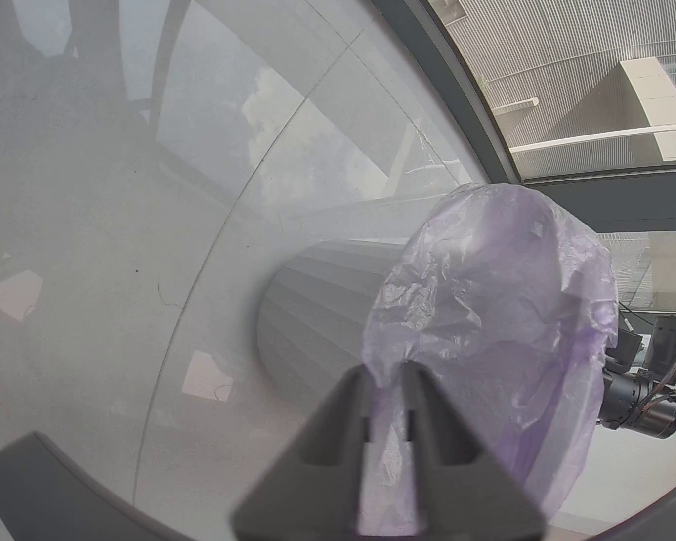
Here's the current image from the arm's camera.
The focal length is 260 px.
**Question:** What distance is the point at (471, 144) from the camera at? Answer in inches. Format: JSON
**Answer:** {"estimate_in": 20.0}

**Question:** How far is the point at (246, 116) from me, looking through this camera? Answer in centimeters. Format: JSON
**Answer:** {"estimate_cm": 21.5}

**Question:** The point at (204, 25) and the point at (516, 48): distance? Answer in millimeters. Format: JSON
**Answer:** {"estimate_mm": 532}

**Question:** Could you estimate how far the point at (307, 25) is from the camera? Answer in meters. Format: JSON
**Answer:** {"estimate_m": 0.233}

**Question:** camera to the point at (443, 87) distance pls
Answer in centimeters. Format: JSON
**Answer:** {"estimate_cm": 39.8}

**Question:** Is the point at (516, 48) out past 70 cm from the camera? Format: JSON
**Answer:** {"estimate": false}

